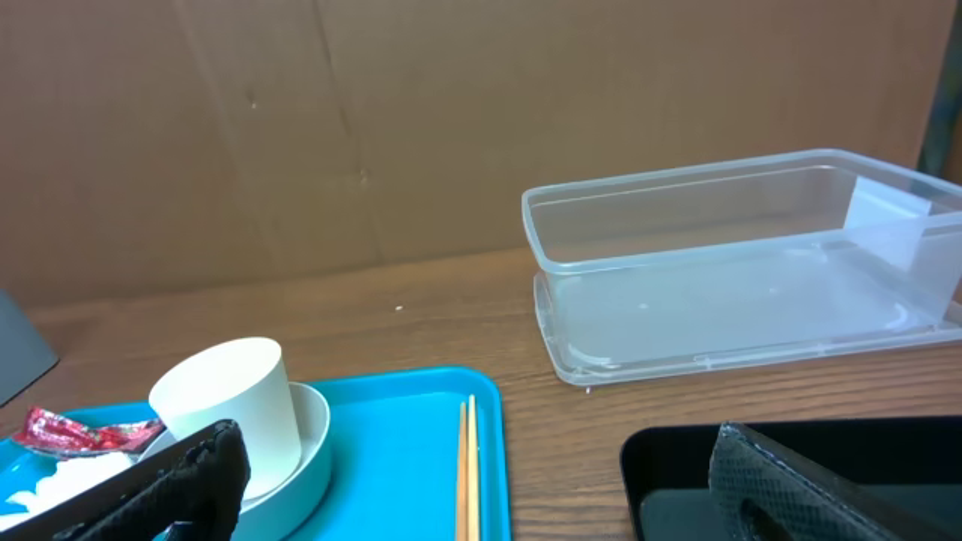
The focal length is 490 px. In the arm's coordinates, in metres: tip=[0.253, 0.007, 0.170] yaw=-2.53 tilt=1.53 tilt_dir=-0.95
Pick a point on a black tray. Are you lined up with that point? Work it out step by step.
Black tray: at (677, 481)
Going straight down, the gripper lands: below the image
Error right in the image ≈ 0.092 m
Error up in the image ≈ 0.129 m
Image right, in the arm's axes = (cos(yaw), sin(yaw)) = (cos(-2.53), sin(-2.53)) = (-0.819, -0.574)
Image up, in the arm's axes = (-sin(yaw), cos(yaw)) = (0.574, -0.819)
Move = error right × image right + error up × image up = 0.092 × (-0.819, -0.574) + 0.129 × (0.574, -0.819) = (-0.001, -0.158) m
Goal = tip + move = (0.253, 0.007) + (-0.001, -0.158) = (0.252, -0.151) m
Length of the move = √((-0.001)² + (-0.158)²) = 0.158 m
Lined up (within 0.02 m)? 0.158 ≥ 0.02, so no
